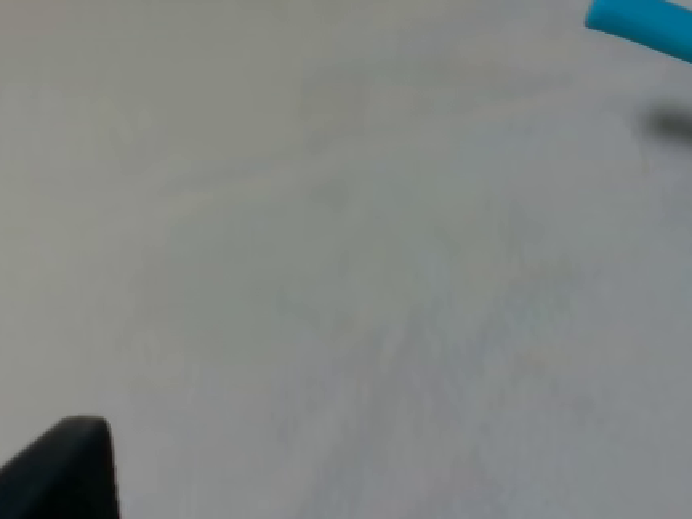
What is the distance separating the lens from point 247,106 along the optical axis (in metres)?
0.459

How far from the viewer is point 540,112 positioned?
433 mm

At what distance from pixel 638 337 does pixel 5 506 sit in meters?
0.322

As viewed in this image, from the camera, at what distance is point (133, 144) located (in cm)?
45.7

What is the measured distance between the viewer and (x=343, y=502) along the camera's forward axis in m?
0.362

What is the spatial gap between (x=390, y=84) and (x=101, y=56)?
146 mm

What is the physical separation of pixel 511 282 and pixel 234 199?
0.422 feet

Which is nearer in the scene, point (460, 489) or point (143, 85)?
point (460, 489)

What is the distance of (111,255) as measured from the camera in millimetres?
429

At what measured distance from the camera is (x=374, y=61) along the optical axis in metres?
0.461

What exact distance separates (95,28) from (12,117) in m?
0.063

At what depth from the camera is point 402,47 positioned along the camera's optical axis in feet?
1.517

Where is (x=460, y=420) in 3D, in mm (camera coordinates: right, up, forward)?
(43, -61, 370)

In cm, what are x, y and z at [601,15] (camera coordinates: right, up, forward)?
(9.4, 9.0, 35.7)

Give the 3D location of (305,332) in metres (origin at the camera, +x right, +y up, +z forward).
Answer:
(-0.017, -0.030, 0.397)

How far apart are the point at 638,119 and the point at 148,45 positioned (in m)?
0.239

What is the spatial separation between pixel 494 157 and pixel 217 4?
17.0cm

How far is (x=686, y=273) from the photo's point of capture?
386 mm

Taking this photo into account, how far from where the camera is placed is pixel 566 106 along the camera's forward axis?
0.432 meters

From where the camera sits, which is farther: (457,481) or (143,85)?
(143,85)
